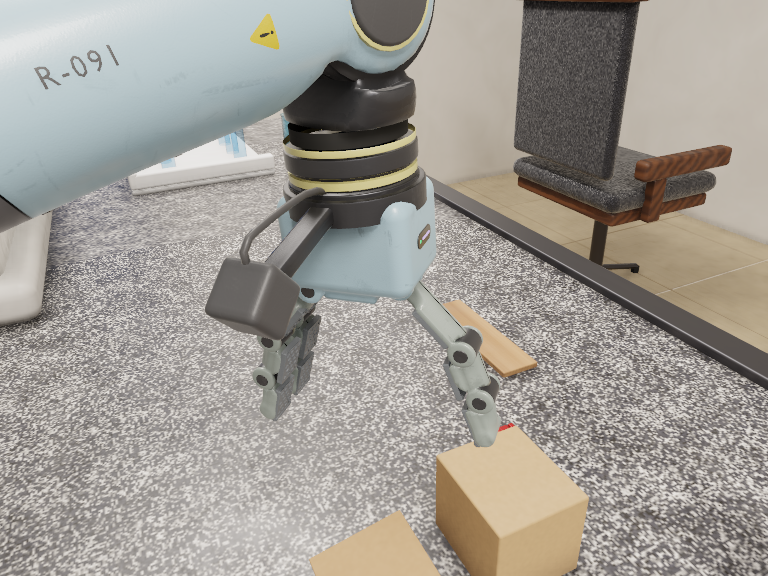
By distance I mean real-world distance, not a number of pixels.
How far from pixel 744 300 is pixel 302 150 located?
2.64 metres

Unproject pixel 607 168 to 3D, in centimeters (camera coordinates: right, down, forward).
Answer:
(76.0, -40.7, 199.1)

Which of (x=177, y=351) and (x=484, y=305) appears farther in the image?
(x=484, y=305)

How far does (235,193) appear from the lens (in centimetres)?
134.6

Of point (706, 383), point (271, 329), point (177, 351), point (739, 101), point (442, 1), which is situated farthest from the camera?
point (442, 1)

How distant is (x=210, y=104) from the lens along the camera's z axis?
19.7cm

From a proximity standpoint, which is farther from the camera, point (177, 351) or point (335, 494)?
point (177, 351)

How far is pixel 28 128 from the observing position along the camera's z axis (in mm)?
163

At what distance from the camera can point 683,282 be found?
2579 millimetres

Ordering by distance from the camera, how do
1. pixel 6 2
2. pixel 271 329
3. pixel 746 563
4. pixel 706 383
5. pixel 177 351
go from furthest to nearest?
pixel 177 351 → pixel 706 383 → pixel 746 563 → pixel 271 329 → pixel 6 2

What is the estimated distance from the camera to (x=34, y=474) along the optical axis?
581 mm

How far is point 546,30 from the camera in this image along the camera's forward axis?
2.10m

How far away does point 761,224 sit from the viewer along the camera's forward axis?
2898 millimetres

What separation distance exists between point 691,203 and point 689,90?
3.966 ft

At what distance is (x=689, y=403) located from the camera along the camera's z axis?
2.109 ft

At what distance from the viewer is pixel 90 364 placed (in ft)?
2.46

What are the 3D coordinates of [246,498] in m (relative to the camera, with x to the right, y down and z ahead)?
(-0.128, 0.196, 0.545)

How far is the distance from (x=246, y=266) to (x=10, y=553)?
18.01 inches

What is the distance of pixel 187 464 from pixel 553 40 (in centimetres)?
199.1

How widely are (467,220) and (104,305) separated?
66.3 cm

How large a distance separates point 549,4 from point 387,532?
81.28 inches

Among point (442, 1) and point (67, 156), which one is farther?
point (442, 1)

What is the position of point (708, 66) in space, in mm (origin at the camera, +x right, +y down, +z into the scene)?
(1644, -1122, 2964)
